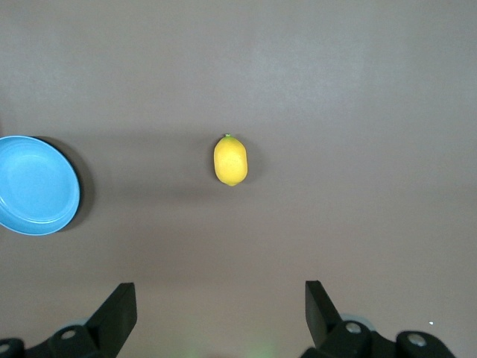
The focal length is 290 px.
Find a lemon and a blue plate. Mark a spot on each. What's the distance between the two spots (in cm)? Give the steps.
Lemon: at (231, 165), depth ≈ 49.9 cm
Blue plate: at (39, 180), depth ≈ 55.8 cm
Gap across the image ≈ 37.9 cm
Depth gap = 55.8 − 49.9 = 5.9 cm
Distance = √(gap across the image² + depth gap²) = √(37.9² + 5.9²) = 38.4 cm
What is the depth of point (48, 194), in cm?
56.5
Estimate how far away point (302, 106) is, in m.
0.531
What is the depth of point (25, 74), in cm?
51.8
